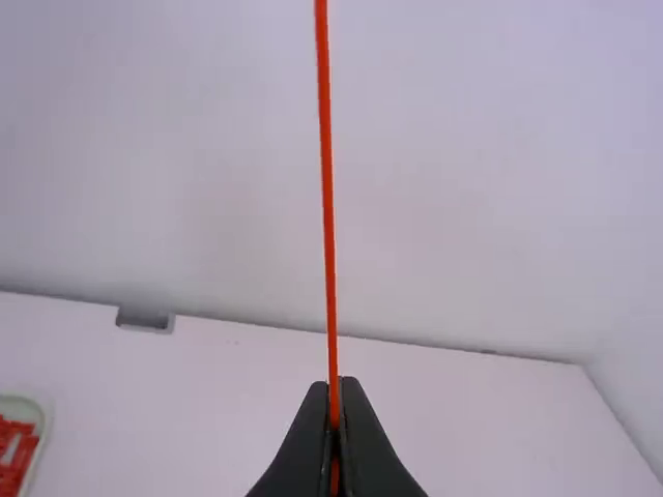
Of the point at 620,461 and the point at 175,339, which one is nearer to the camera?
the point at 175,339

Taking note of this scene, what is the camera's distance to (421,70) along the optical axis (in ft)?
1.256

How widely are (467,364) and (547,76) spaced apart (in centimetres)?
45.1

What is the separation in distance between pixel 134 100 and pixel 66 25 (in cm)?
6.9

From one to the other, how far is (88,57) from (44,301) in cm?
28.2

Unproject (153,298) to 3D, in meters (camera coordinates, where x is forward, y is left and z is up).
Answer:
(0.518, 0.229, -0.058)

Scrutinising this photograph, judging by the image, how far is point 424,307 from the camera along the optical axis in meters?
0.619

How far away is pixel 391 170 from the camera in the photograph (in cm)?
44.9

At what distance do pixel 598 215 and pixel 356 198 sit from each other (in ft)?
1.135

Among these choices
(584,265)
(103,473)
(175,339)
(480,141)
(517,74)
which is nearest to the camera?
(103,473)

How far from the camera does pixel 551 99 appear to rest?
16.65 inches

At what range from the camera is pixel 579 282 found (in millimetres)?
645

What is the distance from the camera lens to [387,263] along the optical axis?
0.544m

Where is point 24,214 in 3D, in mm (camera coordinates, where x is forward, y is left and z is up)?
(414, 318, 40)

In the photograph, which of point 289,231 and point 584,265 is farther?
point 584,265

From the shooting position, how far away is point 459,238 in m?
0.535

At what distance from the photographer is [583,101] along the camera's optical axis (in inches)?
16.96
